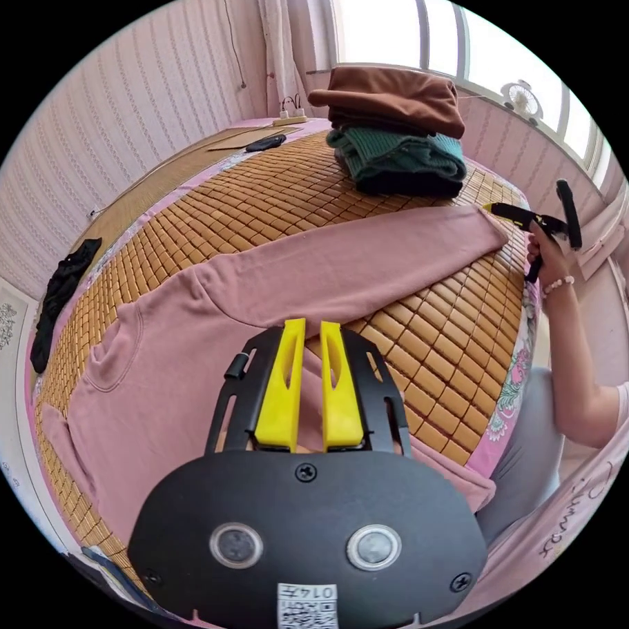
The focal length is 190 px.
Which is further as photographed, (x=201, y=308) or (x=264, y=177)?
(x=264, y=177)

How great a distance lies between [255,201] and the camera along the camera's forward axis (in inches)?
15.23

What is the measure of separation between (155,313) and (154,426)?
18.3cm

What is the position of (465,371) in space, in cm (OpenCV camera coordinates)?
(19.3, 7.0, 19.6)

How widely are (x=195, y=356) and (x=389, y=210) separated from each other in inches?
16.71

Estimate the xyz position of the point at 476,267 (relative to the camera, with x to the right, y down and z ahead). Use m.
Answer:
(0.284, -0.085, 0.264)

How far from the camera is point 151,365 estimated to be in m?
0.227

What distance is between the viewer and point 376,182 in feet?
1.141

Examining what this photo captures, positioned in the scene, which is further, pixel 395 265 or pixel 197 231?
pixel 197 231

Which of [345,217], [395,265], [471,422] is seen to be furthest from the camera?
[345,217]

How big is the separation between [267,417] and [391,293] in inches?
8.80

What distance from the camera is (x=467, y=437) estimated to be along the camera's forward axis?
0.523 ft

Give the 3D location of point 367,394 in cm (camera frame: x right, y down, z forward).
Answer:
(2.2, 3.3, 7.5)

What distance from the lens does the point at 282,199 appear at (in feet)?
1.261

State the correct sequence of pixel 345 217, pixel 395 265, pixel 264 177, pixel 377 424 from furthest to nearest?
1. pixel 264 177
2. pixel 345 217
3. pixel 395 265
4. pixel 377 424

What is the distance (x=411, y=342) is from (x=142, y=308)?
1.386ft

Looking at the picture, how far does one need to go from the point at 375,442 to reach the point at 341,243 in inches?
11.29

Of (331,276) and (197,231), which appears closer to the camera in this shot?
(331,276)

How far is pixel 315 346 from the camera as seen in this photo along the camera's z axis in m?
0.226

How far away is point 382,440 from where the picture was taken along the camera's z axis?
5.7 centimetres

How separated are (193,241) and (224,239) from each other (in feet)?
0.263

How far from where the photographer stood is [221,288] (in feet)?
0.911

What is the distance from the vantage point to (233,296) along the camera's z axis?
27.0 cm
